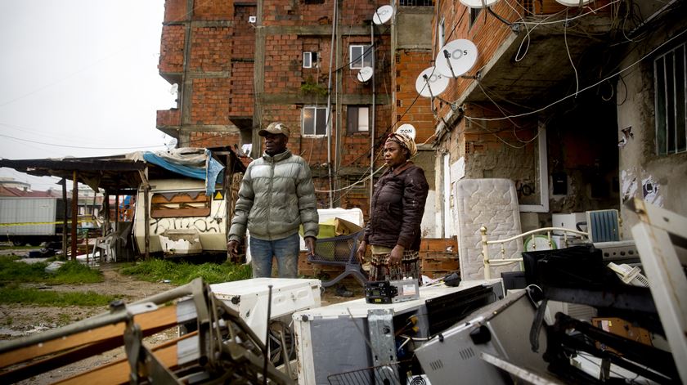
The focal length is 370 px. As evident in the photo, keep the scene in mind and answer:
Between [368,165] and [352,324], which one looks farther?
[368,165]

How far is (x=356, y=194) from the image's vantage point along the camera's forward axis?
13.1 meters

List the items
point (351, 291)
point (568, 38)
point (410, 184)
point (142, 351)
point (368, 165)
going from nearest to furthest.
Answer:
1. point (142, 351)
2. point (410, 184)
3. point (568, 38)
4. point (351, 291)
5. point (368, 165)

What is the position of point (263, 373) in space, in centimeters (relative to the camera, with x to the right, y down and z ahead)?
(-24, 56, 114)

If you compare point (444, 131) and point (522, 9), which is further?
point (444, 131)

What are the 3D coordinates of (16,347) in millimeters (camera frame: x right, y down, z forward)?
(-781, 371, 893)

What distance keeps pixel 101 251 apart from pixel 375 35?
11.4 metres

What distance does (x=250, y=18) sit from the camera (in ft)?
48.8

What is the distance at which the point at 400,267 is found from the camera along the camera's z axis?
2.99m

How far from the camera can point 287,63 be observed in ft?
45.3

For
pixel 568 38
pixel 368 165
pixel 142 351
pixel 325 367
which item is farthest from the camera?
pixel 368 165

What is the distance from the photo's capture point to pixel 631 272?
6.23ft

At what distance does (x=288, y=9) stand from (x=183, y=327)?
1396cm

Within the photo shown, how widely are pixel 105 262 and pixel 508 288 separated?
34.3 feet

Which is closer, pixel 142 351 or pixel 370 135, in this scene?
pixel 142 351

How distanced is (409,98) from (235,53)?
8.49m

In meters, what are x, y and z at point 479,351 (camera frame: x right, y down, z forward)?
(0.49, 0.58, 1.36)

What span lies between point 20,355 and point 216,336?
0.53 m

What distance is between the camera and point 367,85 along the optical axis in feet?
44.9

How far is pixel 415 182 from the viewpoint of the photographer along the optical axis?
3.01m

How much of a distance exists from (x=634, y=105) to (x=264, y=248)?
4.14 meters

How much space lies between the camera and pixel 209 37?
1750 cm

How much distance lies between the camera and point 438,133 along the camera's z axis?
8180 millimetres
